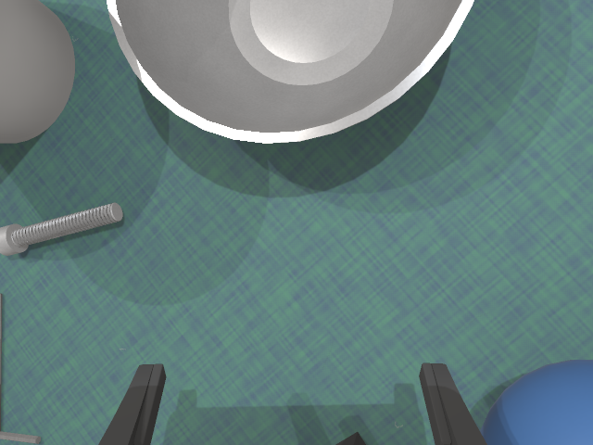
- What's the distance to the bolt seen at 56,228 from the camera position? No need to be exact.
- 8 inches
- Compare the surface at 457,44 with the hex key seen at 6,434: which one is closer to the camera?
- The surface at 457,44
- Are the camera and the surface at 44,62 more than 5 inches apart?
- Yes
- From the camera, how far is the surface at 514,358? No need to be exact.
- 7 inches
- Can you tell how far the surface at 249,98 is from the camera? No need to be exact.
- 7 inches
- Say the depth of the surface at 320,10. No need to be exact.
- 7 inches
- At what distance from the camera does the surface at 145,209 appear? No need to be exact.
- 8 inches
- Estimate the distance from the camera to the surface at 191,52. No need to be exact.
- 7 inches
